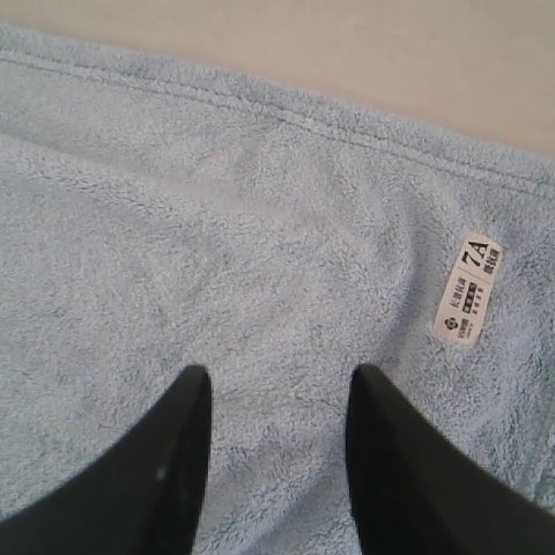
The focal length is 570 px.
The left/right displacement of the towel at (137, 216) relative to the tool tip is 0.075 meters to the left.
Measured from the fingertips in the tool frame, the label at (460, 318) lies 0.083 meters to the right, 0.048 meters down and 0.135 meters forward.
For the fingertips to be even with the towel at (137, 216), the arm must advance 0.184 meters.
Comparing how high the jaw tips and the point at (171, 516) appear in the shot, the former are higher.
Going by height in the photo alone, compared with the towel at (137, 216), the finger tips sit lower.
